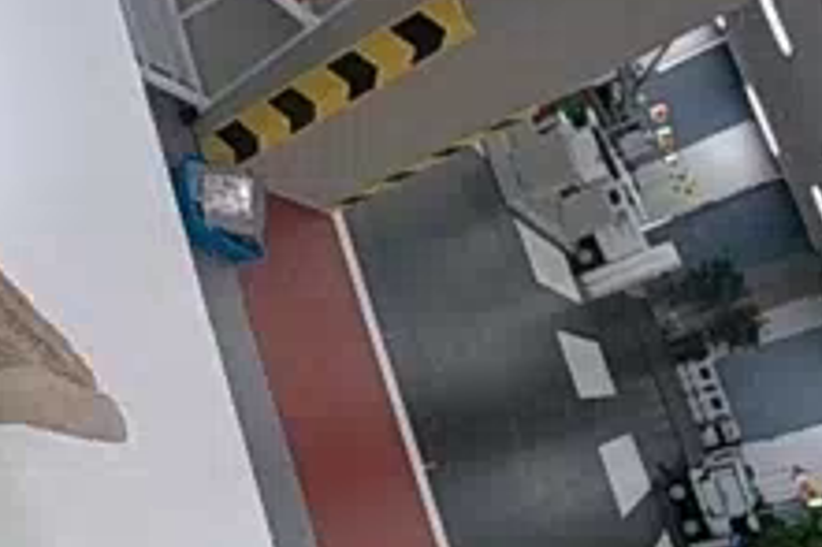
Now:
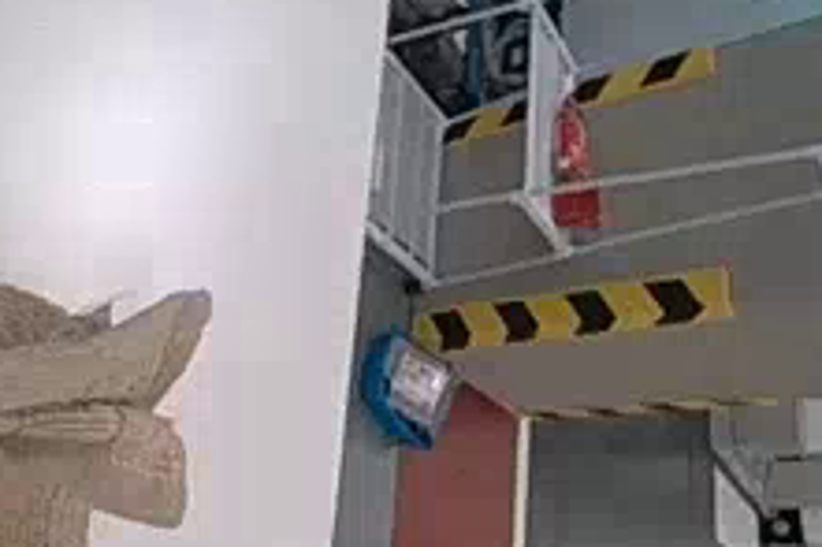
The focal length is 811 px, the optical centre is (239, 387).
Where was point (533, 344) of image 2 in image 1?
[316, 123]
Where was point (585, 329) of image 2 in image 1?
[356, 92]
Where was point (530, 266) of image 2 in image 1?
[285, 50]
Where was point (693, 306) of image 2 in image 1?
[438, 33]
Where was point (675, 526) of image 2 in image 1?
[500, 280]
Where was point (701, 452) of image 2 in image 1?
[498, 207]
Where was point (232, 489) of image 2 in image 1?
[45, 89]
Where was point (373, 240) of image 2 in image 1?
[134, 74]
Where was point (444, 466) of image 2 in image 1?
[281, 276]
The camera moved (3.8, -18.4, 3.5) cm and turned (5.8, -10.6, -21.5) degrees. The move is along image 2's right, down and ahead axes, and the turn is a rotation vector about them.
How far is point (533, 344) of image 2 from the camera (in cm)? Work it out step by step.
Same point in image 1: (316, 123)
Lens distortion: small
Without the rotation = (316, 123) rotated by (-5.8, 10.6, 21.5) degrees = (544, 275)
Shift in y = 275 − 344 = -69 px
Pixels from centre = 275 − 387 = -112 px
Depth = (focal length × move down − pixels from centre × move ahead) / shift = (811 × (-18.4) − (-112) × 3.5) / (-69) = (-14922.4 − (-392)) / (-69) = -14530.4 / (-69) = 210.6 cm
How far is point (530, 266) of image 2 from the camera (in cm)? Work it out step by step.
Same point in image 1: (285, 50)
Lens distortion: small
Without the rotation = (285, 50) rotated by (-5.8, 10.6, 21.5) degrees = (539, 197)
Shift in y = 197 − 266 = -69 px
Pixels from centre = 197 − 387 = -190 px
Depth = (focal length × move down − pixels from centre × move ahead) / shift = (811 × (-18.4) − (-190) × 3.5) / (-69) = (-14922.4 − (-665)) / (-69) = -14257.4 / (-69) = 206.6 cm
